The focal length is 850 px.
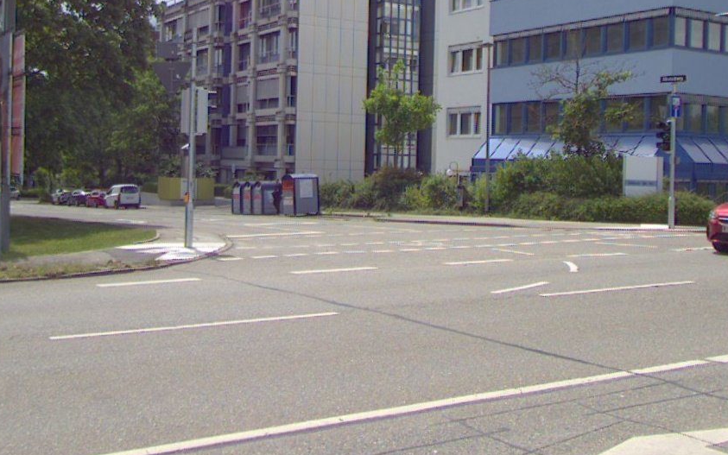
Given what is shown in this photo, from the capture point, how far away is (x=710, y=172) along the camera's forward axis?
3920cm

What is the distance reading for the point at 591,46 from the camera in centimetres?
4257

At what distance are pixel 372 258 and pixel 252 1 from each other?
57047 millimetres

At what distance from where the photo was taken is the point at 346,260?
13386 millimetres

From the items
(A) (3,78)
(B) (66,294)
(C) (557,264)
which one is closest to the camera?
(B) (66,294)

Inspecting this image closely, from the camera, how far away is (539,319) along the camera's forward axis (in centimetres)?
867

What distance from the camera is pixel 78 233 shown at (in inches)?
780

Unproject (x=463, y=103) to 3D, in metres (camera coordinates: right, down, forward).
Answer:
(5.78, -7.13, 51.31)

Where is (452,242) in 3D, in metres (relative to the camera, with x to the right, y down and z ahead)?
(1.77, 0.27, 17.85)

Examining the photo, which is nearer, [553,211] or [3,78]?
[3,78]

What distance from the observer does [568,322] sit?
8.67 meters

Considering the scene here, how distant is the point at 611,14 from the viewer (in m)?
41.4

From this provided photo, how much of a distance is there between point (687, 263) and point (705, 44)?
1175 inches

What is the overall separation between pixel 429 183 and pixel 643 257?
74.2ft

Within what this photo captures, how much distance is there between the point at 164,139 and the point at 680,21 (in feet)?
162

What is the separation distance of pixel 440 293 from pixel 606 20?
3484 cm

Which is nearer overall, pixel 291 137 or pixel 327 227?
pixel 327 227

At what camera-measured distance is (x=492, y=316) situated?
8.77m

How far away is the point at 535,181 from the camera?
33.5m

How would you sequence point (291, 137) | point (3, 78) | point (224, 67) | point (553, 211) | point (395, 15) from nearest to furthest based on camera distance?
point (3, 78) < point (553, 211) < point (291, 137) < point (395, 15) < point (224, 67)

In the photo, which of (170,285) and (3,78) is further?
(3,78)

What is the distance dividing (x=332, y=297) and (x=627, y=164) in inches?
923

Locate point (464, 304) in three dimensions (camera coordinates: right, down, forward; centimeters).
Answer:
(104, 78, 945)
